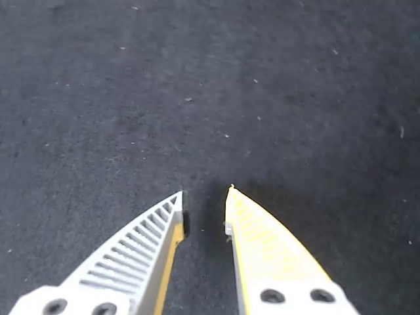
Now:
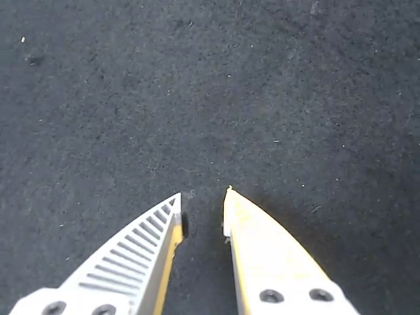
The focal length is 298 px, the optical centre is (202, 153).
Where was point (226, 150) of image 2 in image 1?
[143, 125]
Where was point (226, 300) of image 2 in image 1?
[186, 272]
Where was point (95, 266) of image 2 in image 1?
on the gripper
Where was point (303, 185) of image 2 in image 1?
[228, 135]
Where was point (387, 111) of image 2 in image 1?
[293, 29]
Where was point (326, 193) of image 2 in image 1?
[253, 136]
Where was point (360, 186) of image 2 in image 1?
[285, 116]
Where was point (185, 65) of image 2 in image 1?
[76, 52]
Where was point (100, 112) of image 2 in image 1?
[9, 129]
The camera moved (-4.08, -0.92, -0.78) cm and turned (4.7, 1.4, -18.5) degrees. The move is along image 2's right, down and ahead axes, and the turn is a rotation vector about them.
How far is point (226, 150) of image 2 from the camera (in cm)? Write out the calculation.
In image 1: (143, 125)
Lens distortion: small
With the camera's turn undone = (143, 125) rotated by (-4.7, -1.4, 18.5) degrees = (144, 131)
Parallax in x = 144 - 226 = -82 px
Pixels from centre = 144 - 202 = -58 px
Depth = (focal length · move right - pixels from centre · move ahead) / parallax = (298 · (-4.08) - (-58) · (-0.78)) / (-82) = (-1215.84 - 45.24) / (-82) = -1261.08 / (-82) = 15.4 cm
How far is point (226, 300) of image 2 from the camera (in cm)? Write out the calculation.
In image 1: (186, 272)
Lens distortion: small
With the camera's turn undone = (186, 272) rotated by (-4.7, -1.4, 18.5) degrees = (136, 288)
Parallax in x = 136 - 226 = -90 px
Pixels from centre = 136 - 202 = -66 px
Depth = (focal length · move right - pixels from centre · move ahead) / parallax = (298 · (-4.08) - (-66) · (-0.78)) / (-90) = (-1215.84 - 51.48) / (-90) = -1267.32 / (-90) = 14.1 cm
